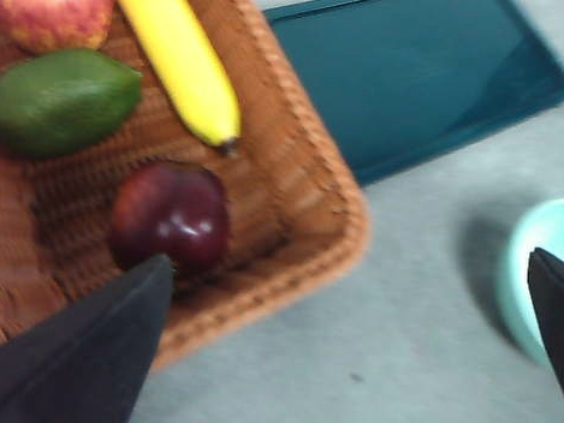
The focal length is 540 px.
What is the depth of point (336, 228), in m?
0.317
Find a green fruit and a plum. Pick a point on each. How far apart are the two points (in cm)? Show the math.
Green fruit: pixel (60, 100), depth ≈ 30.1 cm
Plum: pixel (171, 214), depth ≈ 28.5 cm
Difference in the image plane ≈ 9.0 cm
Depth difference = 30.1 - 28.5 = 1.6 cm
Distance = √(difference in the image plane² + depth difference²) = √(9.0² + 1.6²) = 9.1 cm
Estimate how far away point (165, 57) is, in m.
0.349
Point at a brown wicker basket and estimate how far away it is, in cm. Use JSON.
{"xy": [306, 171], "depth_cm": 33.5}
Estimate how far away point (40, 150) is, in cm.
30.7
